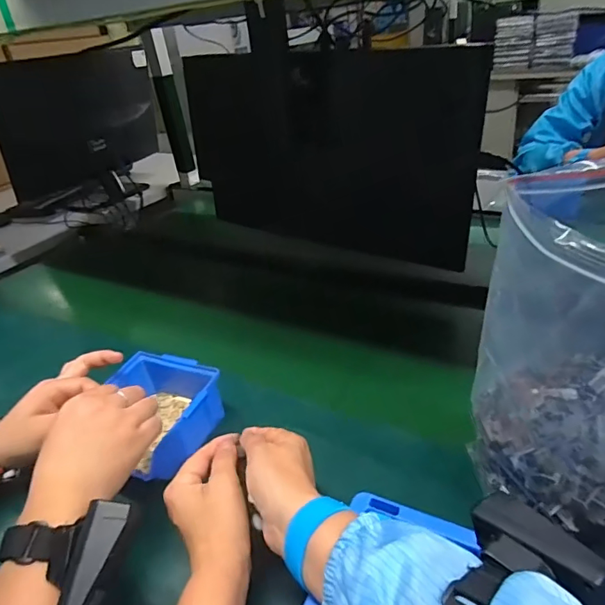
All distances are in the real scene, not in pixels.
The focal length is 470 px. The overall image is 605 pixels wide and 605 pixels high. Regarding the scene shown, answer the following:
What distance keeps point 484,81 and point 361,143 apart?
0.181m

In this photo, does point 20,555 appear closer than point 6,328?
Yes

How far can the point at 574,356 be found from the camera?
1.177ft

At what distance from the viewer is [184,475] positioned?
38.2cm

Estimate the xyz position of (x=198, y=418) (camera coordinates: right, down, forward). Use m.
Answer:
(-0.110, 0.124, 0.502)

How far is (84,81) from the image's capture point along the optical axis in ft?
4.137

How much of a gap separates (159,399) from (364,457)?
10.32 inches

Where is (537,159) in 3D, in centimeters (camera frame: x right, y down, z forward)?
(58.1, -35.3, 116.7)

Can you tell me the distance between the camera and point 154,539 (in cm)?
42.2

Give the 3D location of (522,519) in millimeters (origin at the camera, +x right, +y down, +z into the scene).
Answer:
(125, 124, 269)

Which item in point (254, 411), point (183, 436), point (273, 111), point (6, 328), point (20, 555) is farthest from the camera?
point (6, 328)

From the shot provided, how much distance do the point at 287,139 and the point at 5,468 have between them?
0.565 metres

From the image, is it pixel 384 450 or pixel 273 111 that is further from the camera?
pixel 273 111

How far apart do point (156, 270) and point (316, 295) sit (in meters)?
0.493

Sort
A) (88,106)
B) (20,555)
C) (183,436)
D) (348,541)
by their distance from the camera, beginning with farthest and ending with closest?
(88,106) > (183,436) > (20,555) > (348,541)

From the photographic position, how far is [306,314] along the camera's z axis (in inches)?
27.78

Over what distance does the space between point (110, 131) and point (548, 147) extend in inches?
46.69

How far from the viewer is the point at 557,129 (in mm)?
1202

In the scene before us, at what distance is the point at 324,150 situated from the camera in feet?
2.376

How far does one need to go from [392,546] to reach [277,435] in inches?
6.42

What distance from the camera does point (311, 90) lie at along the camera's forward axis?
2.304ft

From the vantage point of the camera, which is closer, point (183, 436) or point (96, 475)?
point (96, 475)

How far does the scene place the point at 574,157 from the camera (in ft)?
3.542
